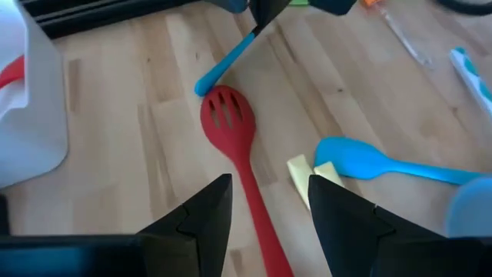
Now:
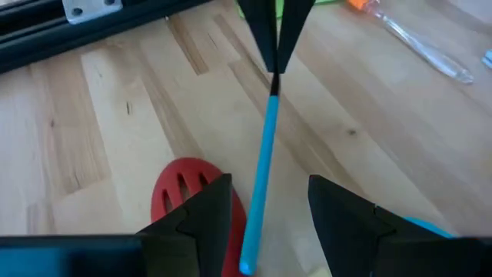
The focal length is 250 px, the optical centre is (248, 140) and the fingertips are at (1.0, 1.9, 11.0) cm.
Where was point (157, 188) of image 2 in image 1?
[206, 98]
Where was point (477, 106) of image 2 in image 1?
[430, 85]
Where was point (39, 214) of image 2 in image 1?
[145, 111]
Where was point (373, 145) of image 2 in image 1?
[352, 100]
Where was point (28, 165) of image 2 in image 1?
[136, 82]
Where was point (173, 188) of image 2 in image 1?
[216, 100]
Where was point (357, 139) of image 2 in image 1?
[342, 95]
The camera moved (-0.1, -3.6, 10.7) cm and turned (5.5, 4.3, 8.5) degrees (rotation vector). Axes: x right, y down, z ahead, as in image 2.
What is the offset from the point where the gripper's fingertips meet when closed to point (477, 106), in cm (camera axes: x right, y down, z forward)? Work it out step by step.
Match in image 1: (430, 85)
Lens distortion: small
With the camera's turn undone = (430, 85) rotated by (-5.5, -4.3, -8.5) degrees = (392, 89)
Shift in x = 392 − 477 = -85 px
Pixels from centre = 392 − 248 = 144 px
Depth = (focal length × move right − pixels from centre × move ahead) / shift = (250 × (-0.1) − 144 × 10.7) / (-85) = (-25 − 1540.8) / (-85) = -1565.8 / (-85) = 18.4 cm
Right of the camera ≈ 17.1 cm
Down from the camera ≈ -2.6 cm
Offset = (right, down, depth) − fingertips = (17.1, -2.6, 18.4) − (1.0, 1.9, 11.0) = (16.1, -4.5, 7.4) cm
Between the fingers? no
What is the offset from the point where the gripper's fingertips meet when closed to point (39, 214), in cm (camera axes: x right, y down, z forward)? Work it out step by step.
Match in image 1: (145, 111)
Lens distortion: small
With the camera's turn undone = (145, 111) rotated by (-5.5, -4.3, -8.5) degrees = (121, 152)
Shift in x = 121 − 39 = 82 px
Pixels from centre = 121 − 248 = -127 px
Depth = (focal length × move right − pixels from centre × move ahead) / shift = (250 × (-0.1) − (-127) × 10.7) / 82 = (-25 − (-1358.9)) / 82 = 1333.9 / 82 = 16.3 cm
Right of the camera ≈ -13.8 cm
Down from the camera ≈ 4.9 cm
Offset = (right, down, depth) − fingertips = (-13.8, 4.9, 16.3) − (1.0, 1.9, 11.0) = (-14.8, 3.0, 5.3) cm
Between the fingers? no
